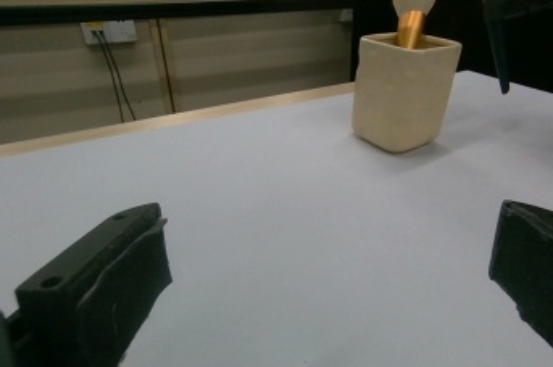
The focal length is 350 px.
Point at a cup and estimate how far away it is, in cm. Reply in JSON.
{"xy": [403, 78], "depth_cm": 33.0}
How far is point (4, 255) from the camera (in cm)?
24.6
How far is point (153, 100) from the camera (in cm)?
145.3
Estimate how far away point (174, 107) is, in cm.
152.5
